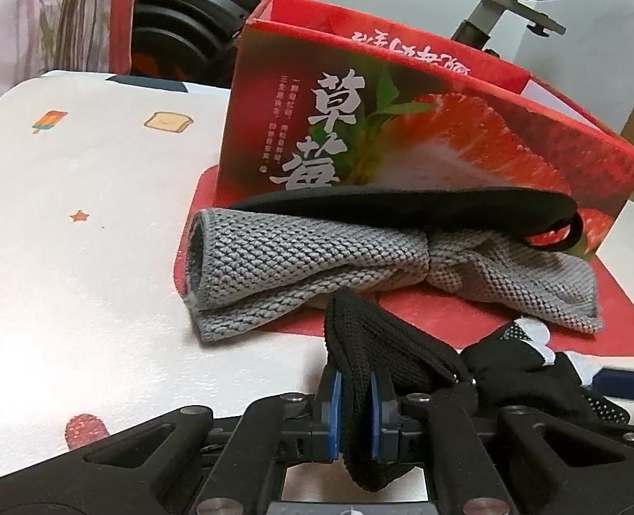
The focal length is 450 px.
The range from the camera to the spot at pixel (x=5, y=172) is 0.268 meters.
In this photo, of the spot at pixel (x=6, y=340) and the spot at pixel (x=538, y=163), the more distant one is the spot at pixel (x=538, y=163).
In camera coordinates, the spot at pixel (x=613, y=380) has a depth of 0.210 meters.
Measured from the camera, the spot at pixel (x=440, y=134) is 0.257 meters away.
Relative to the camera, the spot at pixel (x=168, y=253) sits at a depth of 0.249 meters.
The distance from the spot at pixel (x=440, y=134) to the spot at pixel (x=6, y=340) is 0.261 meters.
The spot at pixel (x=613, y=380) and the spot at pixel (x=168, y=253) are 0.266 meters apart.
